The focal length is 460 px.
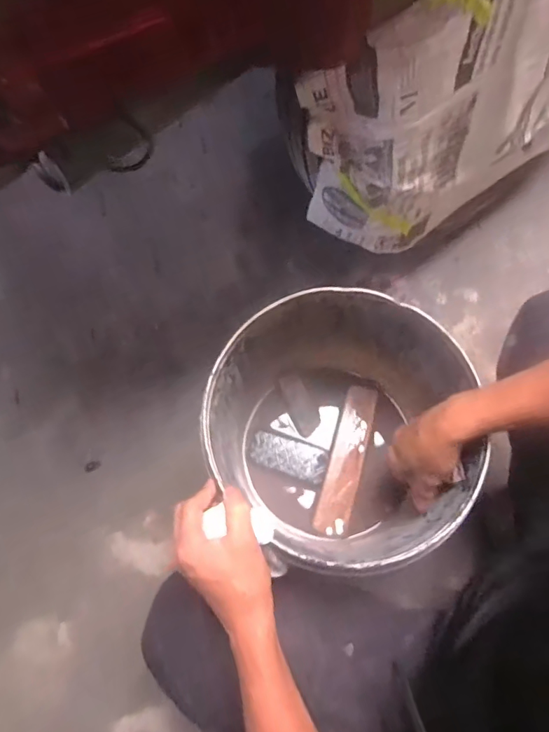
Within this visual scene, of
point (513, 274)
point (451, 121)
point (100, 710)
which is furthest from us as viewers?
point (513, 274)

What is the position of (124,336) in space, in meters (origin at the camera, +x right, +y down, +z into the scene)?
(-0.291, -0.058, 0.908)

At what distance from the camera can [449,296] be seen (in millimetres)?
918

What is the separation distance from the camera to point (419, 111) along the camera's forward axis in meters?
0.517

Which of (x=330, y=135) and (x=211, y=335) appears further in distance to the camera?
(x=211, y=335)

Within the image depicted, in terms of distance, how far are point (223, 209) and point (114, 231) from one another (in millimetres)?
234

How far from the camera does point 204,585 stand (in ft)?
1.388

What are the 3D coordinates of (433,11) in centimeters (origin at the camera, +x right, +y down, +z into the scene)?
(15.2, -33.8, 43.1)

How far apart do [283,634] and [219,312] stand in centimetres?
60.3

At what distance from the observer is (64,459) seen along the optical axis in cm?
84.7

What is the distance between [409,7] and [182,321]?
2.098 ft

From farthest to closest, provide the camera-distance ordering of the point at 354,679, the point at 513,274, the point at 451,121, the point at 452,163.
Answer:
the point at 513,274
the point at 452,163
the point at 451,121
the point at 354,679

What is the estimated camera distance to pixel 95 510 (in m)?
0.820

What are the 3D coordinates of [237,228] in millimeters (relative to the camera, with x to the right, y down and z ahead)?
(-76, -286, 952)

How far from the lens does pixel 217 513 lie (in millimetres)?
455

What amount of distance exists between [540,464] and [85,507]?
2.354 ft

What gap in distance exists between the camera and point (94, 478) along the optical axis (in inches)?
32.84

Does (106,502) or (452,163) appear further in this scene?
(106,502)

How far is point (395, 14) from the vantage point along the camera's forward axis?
435 millimetres

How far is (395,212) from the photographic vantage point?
2.212ft

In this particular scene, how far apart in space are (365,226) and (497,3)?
30.9 centimetres

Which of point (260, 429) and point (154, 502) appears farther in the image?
point (154, 502)

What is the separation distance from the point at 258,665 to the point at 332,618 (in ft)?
0.461
